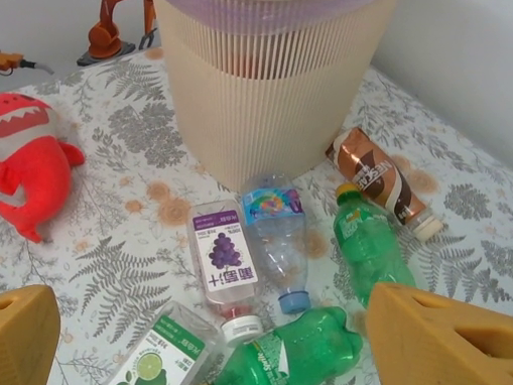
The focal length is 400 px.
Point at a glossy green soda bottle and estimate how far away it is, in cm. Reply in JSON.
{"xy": [371, 241], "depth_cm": 42.0}
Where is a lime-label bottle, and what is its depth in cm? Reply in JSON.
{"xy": [154, 362], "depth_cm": 35.7}
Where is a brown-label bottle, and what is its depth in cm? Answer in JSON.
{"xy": [376, 180], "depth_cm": 48.9}
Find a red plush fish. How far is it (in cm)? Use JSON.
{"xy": [23, 155], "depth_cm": 49.2}
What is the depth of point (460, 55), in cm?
62.3
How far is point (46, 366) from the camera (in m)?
0.090
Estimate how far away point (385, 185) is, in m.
0.485
